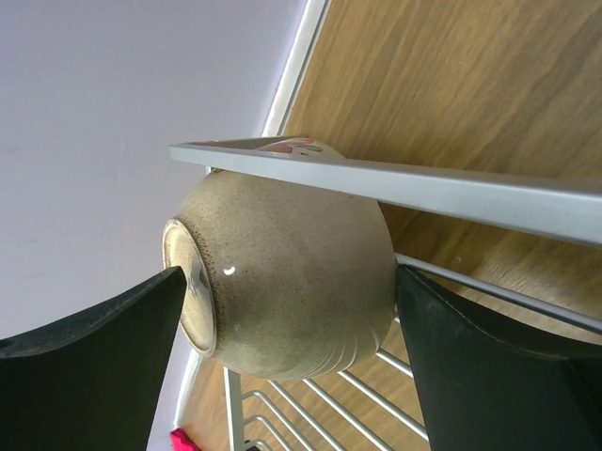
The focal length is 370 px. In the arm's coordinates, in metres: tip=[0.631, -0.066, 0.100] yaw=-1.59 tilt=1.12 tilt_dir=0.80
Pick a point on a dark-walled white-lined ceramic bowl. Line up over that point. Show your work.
Dark-walled white-lined ceramic bowl: at (289, 265)
Spot straight below the gripper: (288, 276)
Error right in the image: about 0.017 m
Error up in the image: about 0.011 m
Image right, in the arm's axes = (cos(yaw), sin(yaw)) = (cos(-1.59), sin(-1.59)) = (-0.019, -1.000)
Image up, in the arm's axes = (-sin(yaw), cos(yaw)) = (1.000, -0.019)
Move = error right * image right + error up * image up = 0.017 * (-0.019, -1.000) + 0.011 * (1.000, -0.019) = (0.011, -0.017) m
Goal = tip + move = (0.631, -0.066) + (0.011, -0.017) = (0.642, -0.083) m
Distance to move = sqrt(0.011^2 + (-0.017)^2) = 0.02025 m
Lined up before moving (within 0.02 m)? 0.02025 >= 0.02, so no
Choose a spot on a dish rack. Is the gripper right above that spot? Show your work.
Dish rack: at (555, 209)
Spot straight below the gripper: (288, 276)
Error right in the image: about 0.099 m
Error up in the image: about 0.043 m
Image right, in the arm's axes = (cos(yaw), sin(yaw)) = (cos(-1.59), sin(-1.59)) = (-0.019, -1.000)
Image up, in the arm's axes = (-sin(yaw), cos(yaw)) = (1.000, -0.019)
Move = error right * image right + error up * image up = 0.099 * (-0.019, -1.000) + 0.043 * (1.000, -0.019) = (0.041, -0.100) m
Goal = tip + move = (0.631, -0.066) + (0.041, -0.100) = (0.672, -0.166) m
Distance to move = sqrt(0.041^2 + (-0.100)^2) = 0.108 m
Lined up (within 0.02 m)? 0.108 >= 0.02, so no
